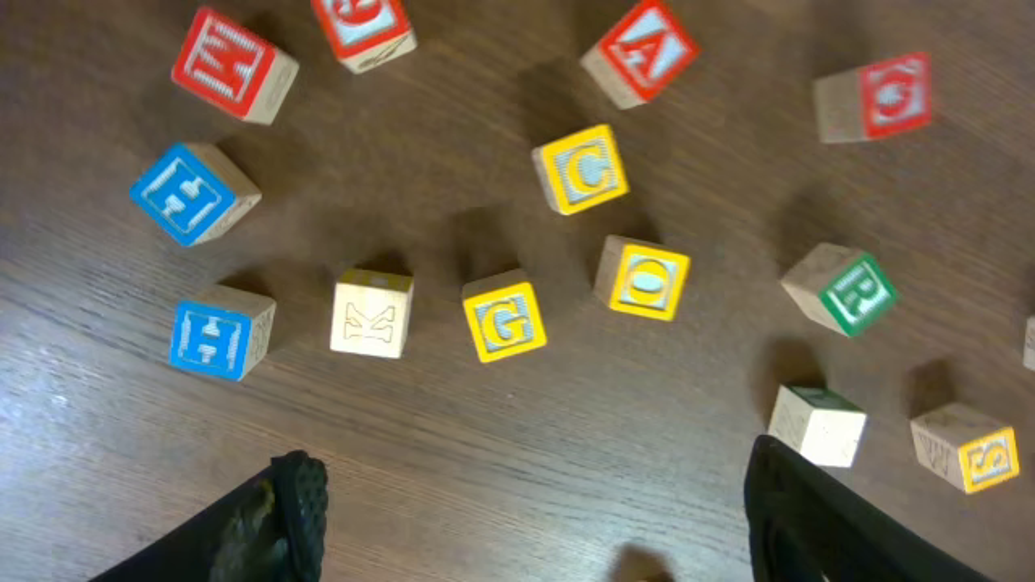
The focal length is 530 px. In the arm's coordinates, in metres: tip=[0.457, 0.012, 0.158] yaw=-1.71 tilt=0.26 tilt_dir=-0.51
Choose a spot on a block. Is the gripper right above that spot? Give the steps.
Block: at (232, 70)
Where the gripper would land: (486, 304)
Offset right in the image ≈ -0.096 m
Offset up in the image ≈ 0.093 m
Image right, in the arm's axes = (cos(yaw), sin(yaw)) = (cos(-1.71), sin(-1.71)) = (-0.139, -0.990)
Image up, in the arm's axes = (-sin(yaw), cos(yaw)) = (0.990, -0.139)
Move = offset right × image right + offset up × image up = -0.096 × (-0.139, -0.990) + 0.093 × (0.990, -0.139) = (0.105, 0.082) m
Target = tip + move = (0.457, 0.012) + (0.105, 0.082) = (0.562, 0.094) m
Distance to move = √(0.105² + 0.082²) = 0.133 m
Lined up (within 0.02 m)? 0.133 ≥ 0.02, so no
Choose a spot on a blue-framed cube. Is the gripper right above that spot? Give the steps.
Blue-framed cube: at (196, 194)
Where the gripper would land: (486, 304)
Offset right in the image ≈ -0.115 m
Offset up in the image ≈ 0.047 m
Image right, in the arm's axes = (cos(yaw), sin(yaw)) = (cos(-1.71), sin(-1.71)) = (-0.139, -0.990)
Image up, in the arm's axes = (-sin(yaw), cos(yaw)) = (0.990, -0.139)
Move = offset right × image right + offset up × image up = -0.115 × (-0.139, -0.990) + 0.047 × (0.990, -0.139) = (0.063, 0.107) m
Target = tip + move = (0.457, 0.012) + (0.063, 0.107) = (0.520, 0.119) m
Distance to move = √(0.063² + 0.107²) = 0.124 m
Lined up (within 0.02 m)? 0.124 ≥ 0.02, so no
